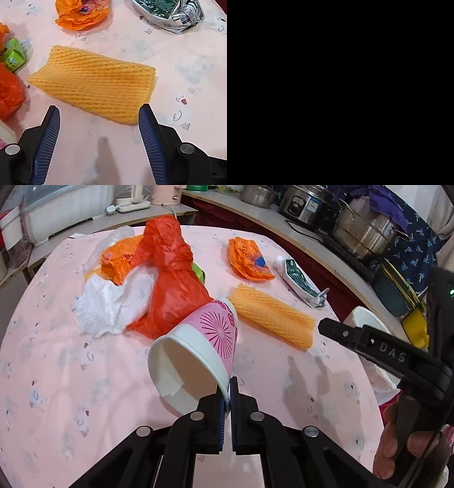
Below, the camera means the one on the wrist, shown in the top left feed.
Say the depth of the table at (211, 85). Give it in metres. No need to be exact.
0.18 metres
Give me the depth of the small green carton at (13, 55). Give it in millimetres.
249 millimetres
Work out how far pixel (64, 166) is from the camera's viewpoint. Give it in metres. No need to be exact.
0.19 metres
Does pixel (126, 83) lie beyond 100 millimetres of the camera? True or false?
True
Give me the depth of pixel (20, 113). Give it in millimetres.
231 millimetres
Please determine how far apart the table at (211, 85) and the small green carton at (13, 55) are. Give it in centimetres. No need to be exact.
25 centimetres
